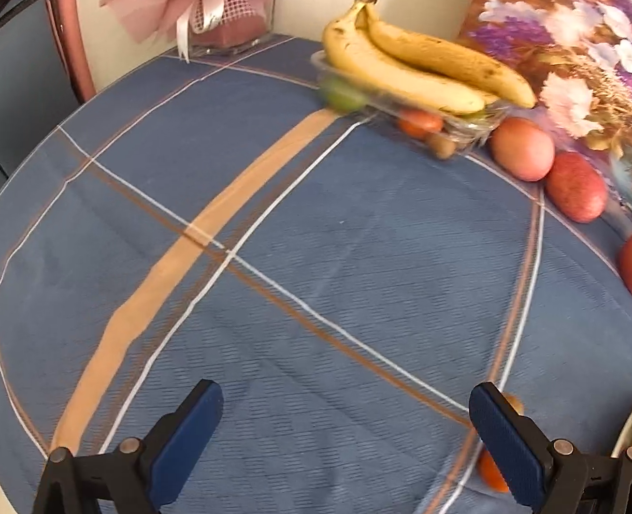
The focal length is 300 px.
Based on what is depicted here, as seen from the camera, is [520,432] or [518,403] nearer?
[520,432]

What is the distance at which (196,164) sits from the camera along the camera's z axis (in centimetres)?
23.6

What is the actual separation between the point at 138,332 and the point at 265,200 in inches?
5.04

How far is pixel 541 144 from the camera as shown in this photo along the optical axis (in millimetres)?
217

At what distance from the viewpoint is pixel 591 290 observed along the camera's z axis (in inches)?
7.40

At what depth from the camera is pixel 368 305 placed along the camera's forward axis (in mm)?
178

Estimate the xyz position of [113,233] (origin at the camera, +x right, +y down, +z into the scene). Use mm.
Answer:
(-164, -24, 199)

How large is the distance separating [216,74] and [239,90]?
2.92 inches

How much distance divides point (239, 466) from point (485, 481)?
149 mm

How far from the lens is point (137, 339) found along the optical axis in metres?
0.160

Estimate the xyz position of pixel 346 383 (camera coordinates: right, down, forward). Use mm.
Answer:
(17, 70, 154)

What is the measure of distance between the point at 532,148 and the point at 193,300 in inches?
12.66

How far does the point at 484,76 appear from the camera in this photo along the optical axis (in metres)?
0.202

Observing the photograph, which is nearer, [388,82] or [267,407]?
[267,407]

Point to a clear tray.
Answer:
[326,69]

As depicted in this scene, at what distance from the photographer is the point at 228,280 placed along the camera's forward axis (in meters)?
0.183

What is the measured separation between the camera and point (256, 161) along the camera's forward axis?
0.778ft

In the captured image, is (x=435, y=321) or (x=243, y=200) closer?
(x=435, y=321)
